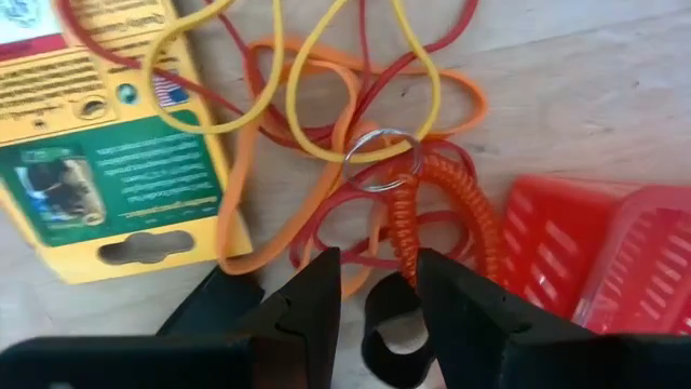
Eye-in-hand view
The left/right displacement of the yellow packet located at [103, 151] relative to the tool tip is 82 millimetres to the left.
